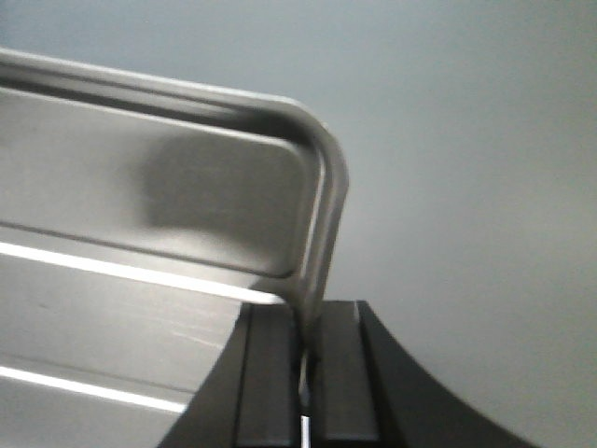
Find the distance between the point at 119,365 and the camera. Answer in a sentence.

The camera is 14.8 centimetres from the point at 119,365.

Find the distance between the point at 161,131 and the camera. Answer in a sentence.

The camera is 12.0 centimetres from the point at 161,131.

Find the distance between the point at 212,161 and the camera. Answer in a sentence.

The camera is 12.0 centimetres from the point at 212,161.

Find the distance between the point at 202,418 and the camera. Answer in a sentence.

The camera is 7.5 centimetres from the point at 202,418.

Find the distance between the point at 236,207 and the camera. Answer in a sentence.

The camera is 12.3 centimetres from the point at 236,207.

